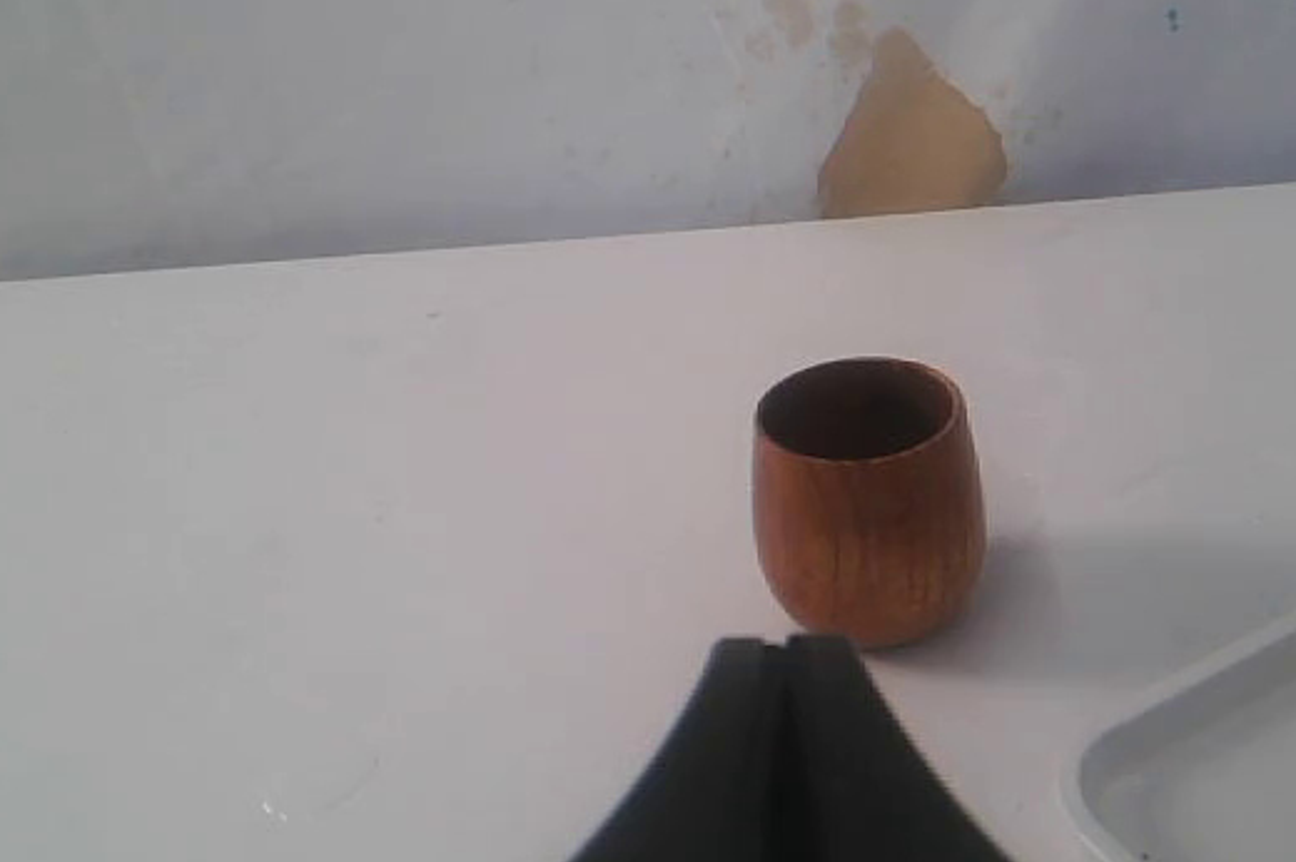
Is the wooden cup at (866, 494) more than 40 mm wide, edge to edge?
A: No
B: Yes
B
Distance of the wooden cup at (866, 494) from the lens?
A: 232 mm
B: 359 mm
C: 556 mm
B
